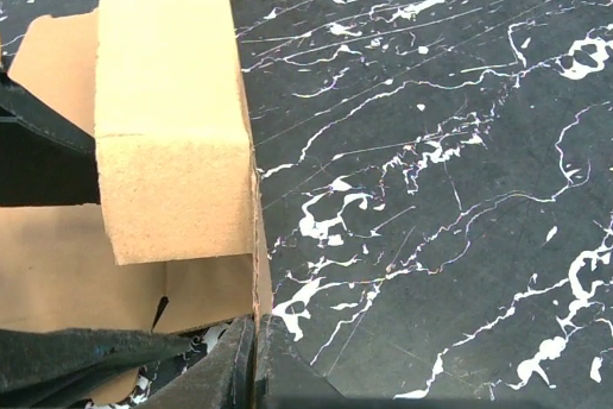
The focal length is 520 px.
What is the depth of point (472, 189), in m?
0.269
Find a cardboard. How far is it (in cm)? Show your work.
Pixel: (175, 150)
Endpoints: (95, 121), (244, 109)
Size in pixels = √((244 - 95)² + (121 - 109)²) = 149 px
True size ≈ 4.6 cm
Depth = focal length × true size / size in pixels = 520 × 4.6 / 149 = 16.1 cm
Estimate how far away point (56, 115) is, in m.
0.195
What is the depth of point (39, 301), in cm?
24.7
